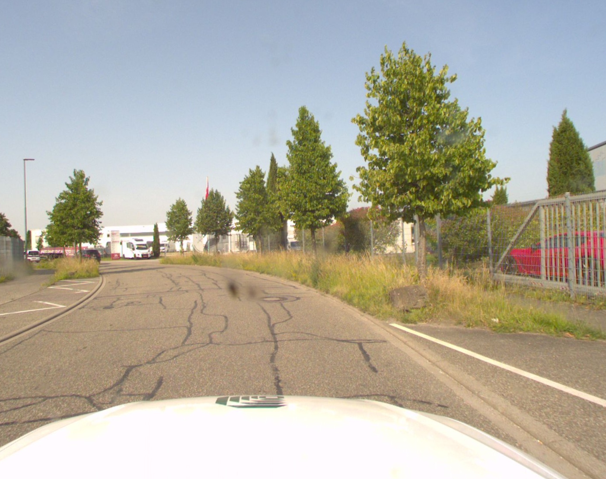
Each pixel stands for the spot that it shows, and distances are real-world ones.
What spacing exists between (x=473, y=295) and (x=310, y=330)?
136 inches

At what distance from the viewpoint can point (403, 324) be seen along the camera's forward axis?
738 cm

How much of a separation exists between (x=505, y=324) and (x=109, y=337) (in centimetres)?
623

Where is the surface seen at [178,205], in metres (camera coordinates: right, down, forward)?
(-11.33, -2.97, 36.42)

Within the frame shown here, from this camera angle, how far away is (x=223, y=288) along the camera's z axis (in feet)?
43.4

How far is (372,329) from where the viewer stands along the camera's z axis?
7.23 metres

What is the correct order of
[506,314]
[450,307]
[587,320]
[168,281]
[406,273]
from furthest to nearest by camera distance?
1. [168,281]
2. [406,273]
3. [450,307]
4. [506,314]
5. [587,320]

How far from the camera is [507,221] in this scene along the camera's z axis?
16.6m

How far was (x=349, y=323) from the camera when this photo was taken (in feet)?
25.4

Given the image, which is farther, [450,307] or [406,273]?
[406,273]

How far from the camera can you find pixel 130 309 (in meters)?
9.46

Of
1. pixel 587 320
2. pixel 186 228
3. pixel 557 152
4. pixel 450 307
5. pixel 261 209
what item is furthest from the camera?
pixel 186 228

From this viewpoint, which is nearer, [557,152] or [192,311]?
[192,311]

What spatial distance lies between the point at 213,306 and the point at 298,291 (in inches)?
136

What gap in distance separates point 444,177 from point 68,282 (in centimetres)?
1539

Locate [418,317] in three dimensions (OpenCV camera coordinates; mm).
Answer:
(1918, 1326, 7600)

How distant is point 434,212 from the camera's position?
906 cm

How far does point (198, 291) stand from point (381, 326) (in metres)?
7.08

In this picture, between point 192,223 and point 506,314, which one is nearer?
point 506,314

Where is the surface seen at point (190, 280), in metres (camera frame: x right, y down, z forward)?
(-4.63, 1.65, 16.60)

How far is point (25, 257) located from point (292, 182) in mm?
22755

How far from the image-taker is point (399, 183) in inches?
338

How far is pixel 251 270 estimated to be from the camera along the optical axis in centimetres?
2178
